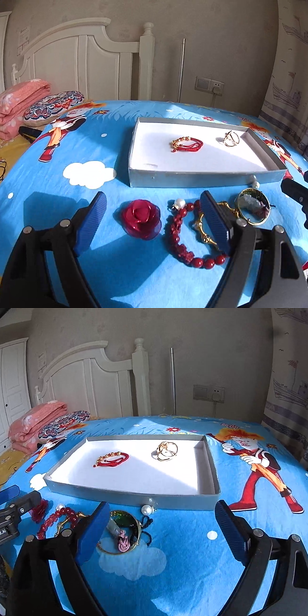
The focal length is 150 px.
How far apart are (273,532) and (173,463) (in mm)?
206

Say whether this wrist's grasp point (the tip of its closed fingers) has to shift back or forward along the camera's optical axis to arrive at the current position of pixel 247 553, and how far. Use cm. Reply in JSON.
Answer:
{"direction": "back", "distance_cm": 7.6}

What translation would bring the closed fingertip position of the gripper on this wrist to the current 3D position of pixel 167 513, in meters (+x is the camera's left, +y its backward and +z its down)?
(-0.007, -0.053, 0.028)

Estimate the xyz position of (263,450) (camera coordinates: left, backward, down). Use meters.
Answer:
(-0.271, -0.289, -0.031)

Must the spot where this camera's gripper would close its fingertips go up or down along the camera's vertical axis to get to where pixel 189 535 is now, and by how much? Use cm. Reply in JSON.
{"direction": "down", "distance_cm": 4.7}

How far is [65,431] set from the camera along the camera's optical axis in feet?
1.629

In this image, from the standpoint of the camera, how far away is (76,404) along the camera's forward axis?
1.049 metres

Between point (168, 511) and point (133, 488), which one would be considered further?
point (133, 488)

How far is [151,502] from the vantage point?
0.595 ft

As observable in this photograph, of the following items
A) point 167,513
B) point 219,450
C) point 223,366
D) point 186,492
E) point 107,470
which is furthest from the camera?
point 223,366

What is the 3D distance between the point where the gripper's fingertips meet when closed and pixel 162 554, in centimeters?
6.1

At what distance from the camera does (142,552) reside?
13.8 centimetres

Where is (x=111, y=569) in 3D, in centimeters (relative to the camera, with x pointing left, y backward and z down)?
(4.8, -12.2, 11.4)

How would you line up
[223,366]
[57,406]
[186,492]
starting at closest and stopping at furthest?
[186,492] → [223,366] → [57,406]

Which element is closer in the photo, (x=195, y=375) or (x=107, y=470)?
(x=107, y=470)

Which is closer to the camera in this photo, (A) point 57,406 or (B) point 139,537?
(B) point 139,537

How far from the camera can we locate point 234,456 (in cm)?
27.9

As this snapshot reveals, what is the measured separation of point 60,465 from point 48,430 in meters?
0.620

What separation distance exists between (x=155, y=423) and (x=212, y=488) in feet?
1.080

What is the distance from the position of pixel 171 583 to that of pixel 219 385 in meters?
0.836

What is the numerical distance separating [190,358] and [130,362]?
0.349 m

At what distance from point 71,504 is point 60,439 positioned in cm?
35.3

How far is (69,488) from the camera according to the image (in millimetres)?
202

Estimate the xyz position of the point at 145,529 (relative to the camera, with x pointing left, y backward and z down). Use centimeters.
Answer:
(1.1, -16.3, 8.2)

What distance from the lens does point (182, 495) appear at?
165 mm

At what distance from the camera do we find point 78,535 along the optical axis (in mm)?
67

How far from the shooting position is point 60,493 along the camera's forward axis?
221 millimetres
